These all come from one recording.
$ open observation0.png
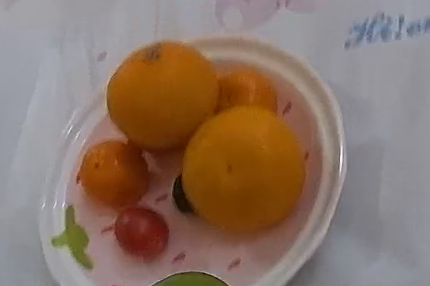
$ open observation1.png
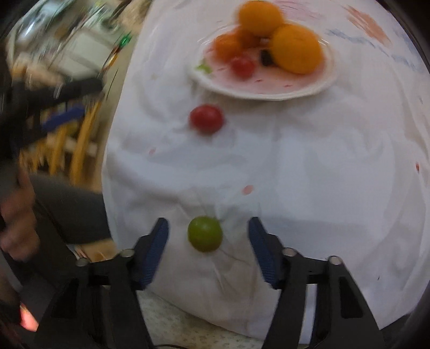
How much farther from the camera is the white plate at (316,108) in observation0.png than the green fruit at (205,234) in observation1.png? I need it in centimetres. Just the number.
12.4
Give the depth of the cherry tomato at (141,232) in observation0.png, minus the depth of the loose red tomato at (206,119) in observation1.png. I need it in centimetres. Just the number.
10.6
